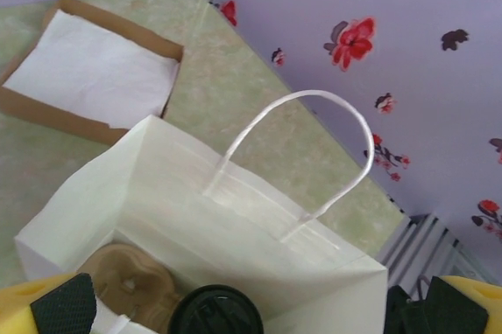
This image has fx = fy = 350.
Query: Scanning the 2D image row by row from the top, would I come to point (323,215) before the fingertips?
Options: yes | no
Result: yes
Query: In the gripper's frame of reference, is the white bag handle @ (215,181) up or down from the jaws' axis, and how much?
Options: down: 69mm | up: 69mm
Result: down: 69mm
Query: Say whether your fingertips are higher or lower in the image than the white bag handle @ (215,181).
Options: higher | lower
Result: lower
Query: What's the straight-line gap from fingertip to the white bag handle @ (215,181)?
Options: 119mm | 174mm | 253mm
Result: 174mm
